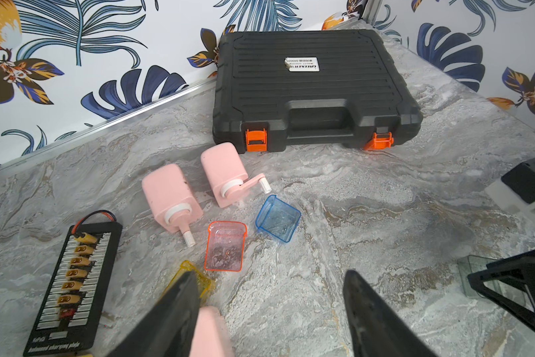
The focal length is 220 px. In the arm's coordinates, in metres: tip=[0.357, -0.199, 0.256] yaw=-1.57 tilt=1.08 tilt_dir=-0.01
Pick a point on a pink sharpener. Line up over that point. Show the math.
Pink sharpener: pixel (175, 207)
Where the gripper would land: (267, 312)
Gap right in the image ≈ -0.122 m
Gap up in the image ≈ 0.104 m
Image right, in the arm's axes = (cos(yaw), sin(yaw)) = (cos(-1.57), sin(-1.57)) = (0.001, -1.000)
Image up, in the arm's axes = (-sin(yaw), cos(yaw)) = (1.000, 0.001)
Move = gap right × image right + gap up × image up = -0.122 × (0.001, -1.000) + 0.104 × (1.000, 0.001) = (0.104, 0.122) m
New position = tip + move = (0.357, -0.199) + (0.104, 0.122) = (0.461, -0.077) m
Distance to move = √(0.104² + 0.122²) = 0.160 m
Lined up before moving (within 0.02 m)? 0.160 ≥ 0.02, so no
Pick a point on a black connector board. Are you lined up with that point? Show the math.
Black connector board: pixel (67, 321)
Where the gripper would land: (267, 312)
Gap right in the image ≈ -0.245 m
Gap up in the image ≈ -0.009 m
Image right, in the arm's axes = (cos(yaw), sin(yaw)) = (cos(-1.57), sin(-1.57)) = (0.001, -1.000)
Image up, in the arm's axes = (-sin(yaw), cos(yaw)) = (1.000, 0.001)
Move = gap right × image right + gap up × image up = -0.245 × (0.001, -1.000) + (-0.009) × (1.000, 0.001) = (-0.009, 0.245) m
New position = tip + move = (0.357, -0.199) + (-0.009, 0.245) = (0.348, 0.046) m
Distance to move = √((-0.009)² + 0.245²) = 0.245 m
Lined up (within 0.02 m)? 0.245 ≥ 0.02, so no
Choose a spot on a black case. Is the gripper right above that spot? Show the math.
Black case: pixel (348, 101)
Where the gripper would land: (267, 312)
Gap right in the image ≈ 0.137 m
Gap up in the image ≈ 0.287 m
Image right, in the arm's axes = (cos(yaw), sin(yaw)) = (cos(-1.57), sin(-1.57)) = (0.001, -1.000)
Image up, in the arm's axes = (-sin(yaw), cos(yaw)) = (1.000, 0.001)
Move = gap right × image right + gap up × image up = 0.137 × (0.001, -1.000) + 0.287 × (1.000, 0.001) = (0.287, -0.137) m
New position = tip + move = (0.357, -0.199) + (0.287, -0.137) = (0.644, -0.336) m
Distance to move = √(0.287² + (-0.137)²) = 0.318 m
Lined up (within 0.02 m)? 0.318 ≥ 0.02, so no
